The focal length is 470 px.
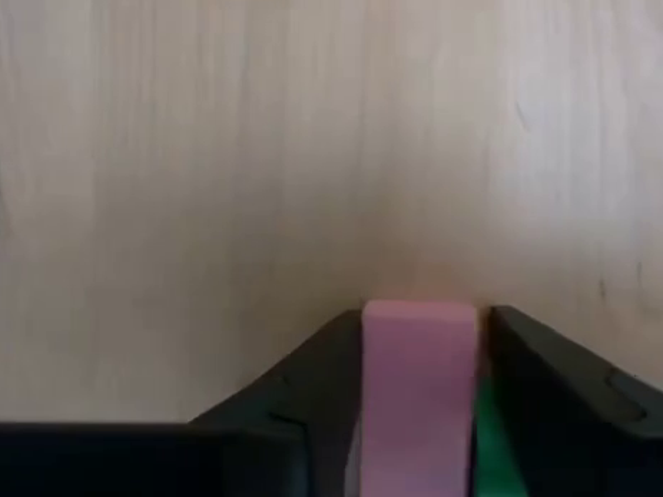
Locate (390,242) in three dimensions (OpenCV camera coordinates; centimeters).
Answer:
(1.3, -0.1, 10.4)

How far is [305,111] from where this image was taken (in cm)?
10.4

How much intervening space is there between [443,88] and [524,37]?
20 millimetres

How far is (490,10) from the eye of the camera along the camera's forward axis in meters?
0.094

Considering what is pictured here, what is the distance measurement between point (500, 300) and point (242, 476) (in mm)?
76

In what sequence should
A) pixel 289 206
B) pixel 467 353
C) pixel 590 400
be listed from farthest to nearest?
pixel 289 206 > pixel 467 353 > pixel 590 400

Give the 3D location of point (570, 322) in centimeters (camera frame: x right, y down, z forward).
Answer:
(5.3, 1.7, 9.8)

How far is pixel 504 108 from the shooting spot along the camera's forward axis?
9.6 cm

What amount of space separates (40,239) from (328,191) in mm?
72

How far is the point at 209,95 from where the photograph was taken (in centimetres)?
10.8

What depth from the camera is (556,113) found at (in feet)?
0.307

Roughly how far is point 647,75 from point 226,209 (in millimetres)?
96

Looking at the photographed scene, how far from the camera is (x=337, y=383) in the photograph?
0.074 m

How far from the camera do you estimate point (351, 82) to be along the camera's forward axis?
0.102 m

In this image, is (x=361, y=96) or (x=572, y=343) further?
(x=361, y=96)

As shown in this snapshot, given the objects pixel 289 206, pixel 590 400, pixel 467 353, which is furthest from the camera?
pixel 289 206

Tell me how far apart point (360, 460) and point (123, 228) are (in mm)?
76

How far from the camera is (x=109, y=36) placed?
111mm

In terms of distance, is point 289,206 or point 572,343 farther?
point 289,206

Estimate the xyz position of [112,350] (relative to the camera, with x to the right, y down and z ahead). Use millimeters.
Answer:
(-54, 25, 121)

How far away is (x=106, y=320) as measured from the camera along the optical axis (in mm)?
121

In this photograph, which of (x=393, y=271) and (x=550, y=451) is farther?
(x=393, y=271)

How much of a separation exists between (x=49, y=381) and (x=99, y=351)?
0.017 m
